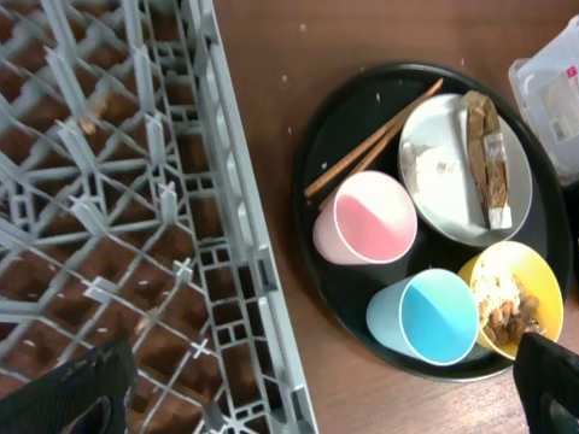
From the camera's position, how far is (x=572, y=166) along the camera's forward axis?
47.6cm

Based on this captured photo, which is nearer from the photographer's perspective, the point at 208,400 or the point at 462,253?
the point at 208,400

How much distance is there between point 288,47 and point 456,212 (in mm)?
270

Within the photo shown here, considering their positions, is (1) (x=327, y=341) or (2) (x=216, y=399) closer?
(2) (x=216, y=399)

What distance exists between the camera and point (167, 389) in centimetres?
30.6

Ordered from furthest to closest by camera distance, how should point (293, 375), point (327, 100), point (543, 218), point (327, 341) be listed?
point (543, 218) > point (327, 100) > point (327, 341) > point (293, 375)

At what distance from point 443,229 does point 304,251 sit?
169 mm

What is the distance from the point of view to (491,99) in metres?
0.478

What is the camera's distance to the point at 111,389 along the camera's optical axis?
8.9 cm

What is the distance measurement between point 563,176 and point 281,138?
389 millimetres

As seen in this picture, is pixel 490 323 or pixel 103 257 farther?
pixel 490 323

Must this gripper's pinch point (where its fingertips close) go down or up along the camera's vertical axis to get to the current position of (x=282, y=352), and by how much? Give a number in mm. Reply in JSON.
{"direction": "down", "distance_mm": 56}

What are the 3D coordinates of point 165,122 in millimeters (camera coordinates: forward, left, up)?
(373, 113, 87)

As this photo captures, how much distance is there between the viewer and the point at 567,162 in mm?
478

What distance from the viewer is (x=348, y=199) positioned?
35.4 centimetres

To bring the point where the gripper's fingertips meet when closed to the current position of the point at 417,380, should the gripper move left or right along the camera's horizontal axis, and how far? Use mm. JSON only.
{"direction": "right", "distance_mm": 121}

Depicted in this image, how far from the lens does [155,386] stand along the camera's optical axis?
31.8cm

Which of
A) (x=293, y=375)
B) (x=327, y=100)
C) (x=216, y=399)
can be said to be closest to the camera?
(x=293, y=375)

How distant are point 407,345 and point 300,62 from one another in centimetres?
32.1

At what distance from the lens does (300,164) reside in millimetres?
392

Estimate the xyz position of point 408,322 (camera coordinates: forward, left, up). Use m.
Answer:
(0.367, -0.115, -0.102)

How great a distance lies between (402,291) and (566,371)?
0.244 meters

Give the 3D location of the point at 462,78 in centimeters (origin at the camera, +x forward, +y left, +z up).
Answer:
(47.2, -21.8, 17.4)

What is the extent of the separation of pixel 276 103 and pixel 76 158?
20.1cm

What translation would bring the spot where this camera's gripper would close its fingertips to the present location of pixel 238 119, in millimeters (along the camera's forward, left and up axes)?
(195, 45, 105)

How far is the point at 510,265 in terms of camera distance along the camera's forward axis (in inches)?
16.49

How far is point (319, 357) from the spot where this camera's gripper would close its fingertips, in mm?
286
